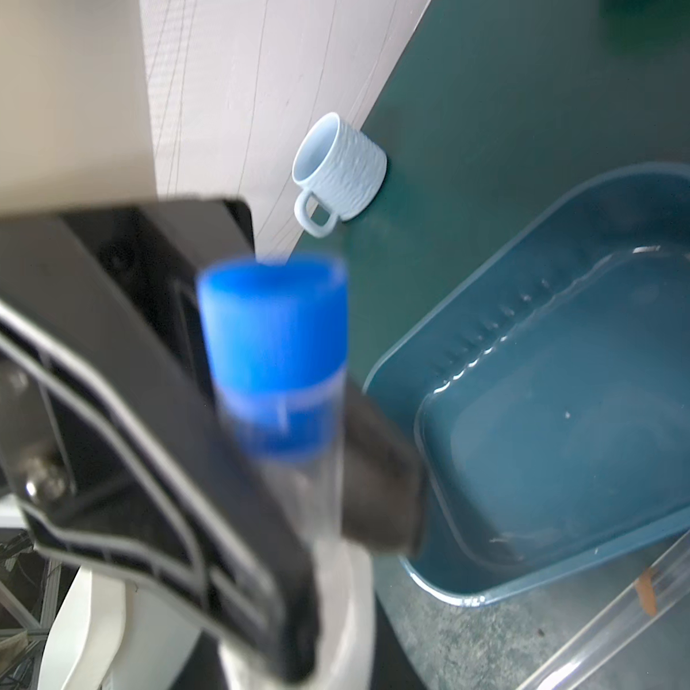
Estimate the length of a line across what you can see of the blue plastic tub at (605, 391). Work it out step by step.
Actual size ≈ 16.9 cm
Edge pixels: (545, 212), (671, 533)
Apparent size = √((671 − 545)² + (533 − 212)²) = 345 px
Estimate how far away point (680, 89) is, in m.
0.268
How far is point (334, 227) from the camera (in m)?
0.553
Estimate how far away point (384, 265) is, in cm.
44.4
